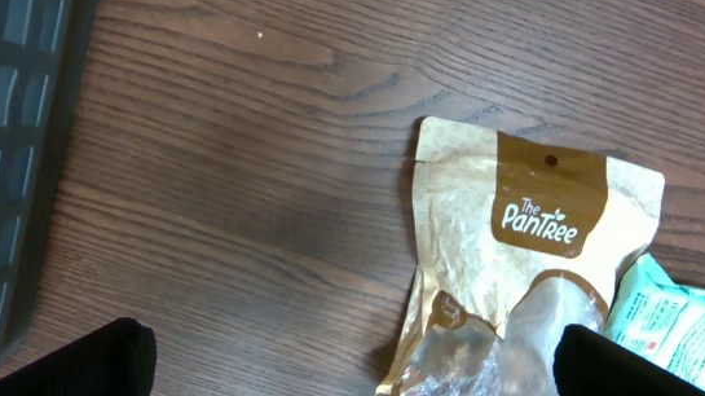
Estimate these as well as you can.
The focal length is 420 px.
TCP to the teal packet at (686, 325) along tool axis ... 11.2 cm
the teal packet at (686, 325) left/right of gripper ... Right
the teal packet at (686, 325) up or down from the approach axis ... Down
